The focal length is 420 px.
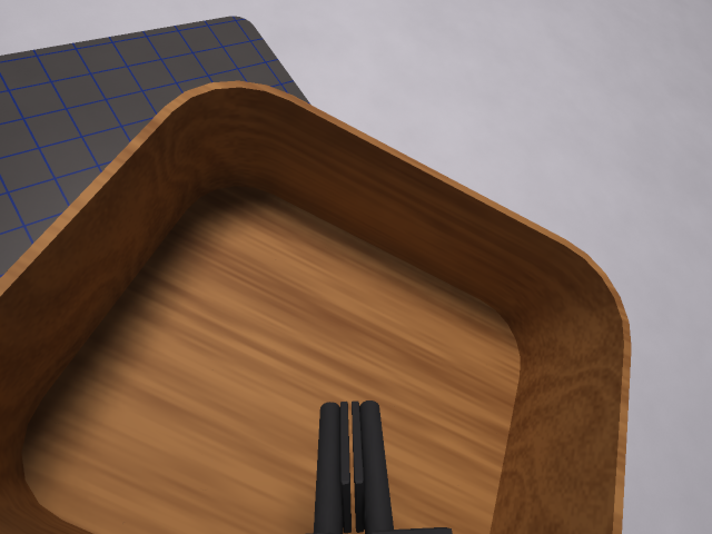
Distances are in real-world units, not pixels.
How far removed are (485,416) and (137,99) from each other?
284mm

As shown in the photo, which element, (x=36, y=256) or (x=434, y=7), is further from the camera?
(x=434, y=7)

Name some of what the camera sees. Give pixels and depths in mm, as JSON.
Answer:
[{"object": "bin", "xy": [290, 313], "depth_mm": 233}]

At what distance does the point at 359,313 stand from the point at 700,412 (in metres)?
0.24

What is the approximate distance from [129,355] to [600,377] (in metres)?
0.22

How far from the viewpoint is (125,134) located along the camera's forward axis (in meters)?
0.25

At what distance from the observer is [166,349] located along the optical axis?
0.21 m

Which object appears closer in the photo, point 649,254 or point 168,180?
point 168,180

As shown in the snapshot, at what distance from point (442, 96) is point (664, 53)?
332 millimetres

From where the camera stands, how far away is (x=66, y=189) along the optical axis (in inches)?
9.07

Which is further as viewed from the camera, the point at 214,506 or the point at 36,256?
the point at 214,506

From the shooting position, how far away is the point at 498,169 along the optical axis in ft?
1.09

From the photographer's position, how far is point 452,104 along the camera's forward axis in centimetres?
34.9

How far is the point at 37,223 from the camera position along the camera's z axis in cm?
21.9

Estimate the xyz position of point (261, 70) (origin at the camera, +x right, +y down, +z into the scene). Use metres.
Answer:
(-0.068, -0.141, 0.305)

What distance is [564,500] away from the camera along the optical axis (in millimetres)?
179

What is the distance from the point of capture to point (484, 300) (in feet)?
0.89

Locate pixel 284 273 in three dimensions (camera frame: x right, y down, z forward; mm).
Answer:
(-41, 3, 242)
